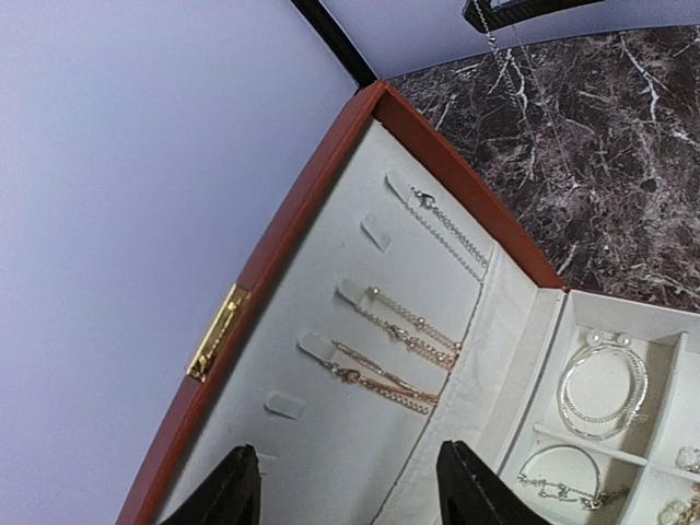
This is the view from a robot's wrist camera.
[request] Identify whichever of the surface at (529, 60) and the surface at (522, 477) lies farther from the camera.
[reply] surface at (529, 60)
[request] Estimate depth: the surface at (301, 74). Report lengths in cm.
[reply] 60.0
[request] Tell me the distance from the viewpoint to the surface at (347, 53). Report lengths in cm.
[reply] 66.1
